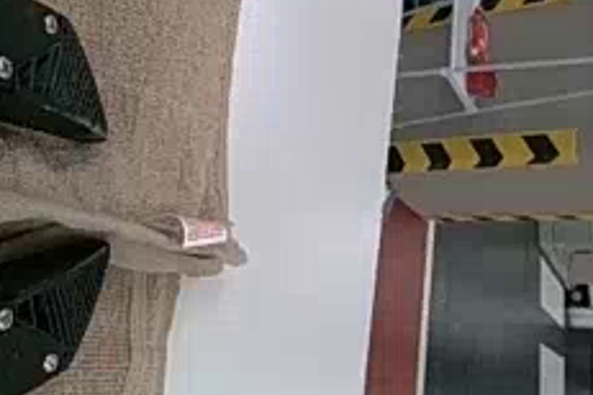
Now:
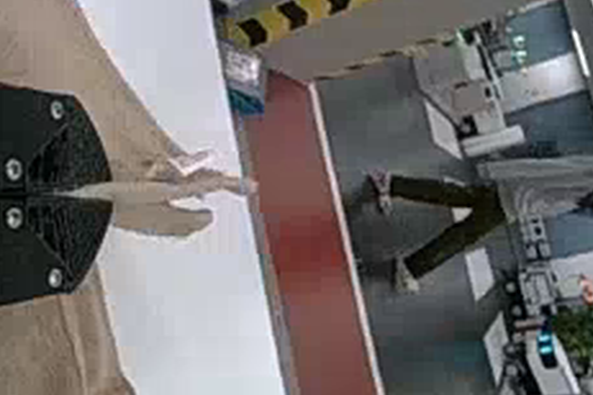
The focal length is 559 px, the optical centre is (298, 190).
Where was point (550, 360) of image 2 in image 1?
out of view
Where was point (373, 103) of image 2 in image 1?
[487, 250]
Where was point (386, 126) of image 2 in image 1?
[494, 277]
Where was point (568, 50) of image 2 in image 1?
out of view
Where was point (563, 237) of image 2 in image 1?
out of view
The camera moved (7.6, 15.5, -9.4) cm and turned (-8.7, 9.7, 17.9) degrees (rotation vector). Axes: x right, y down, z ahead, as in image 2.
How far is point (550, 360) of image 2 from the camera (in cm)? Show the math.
In image 1: out of view, so can't triangulate
Depth by eye ≈ 643.2 cm
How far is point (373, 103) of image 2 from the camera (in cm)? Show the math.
In image 1: (487, 250)
Lens distortion: small
Without the rotation = (487, 250) rotated by (8.7, -9.7, -17.9) degrees = (384, 121)
Shift in y = 121 − 103 = 18 px
Pixels from centre = 121 − 190 = -69 px
Depth = (focal length × move down − pixels from centre × move ahead) / shift = (559 × 15.5 − (-69) × (-9.4)) / 18 = (8664.5 − 648.6) / 18 = 8015.9 / 18 = 445.3 cm
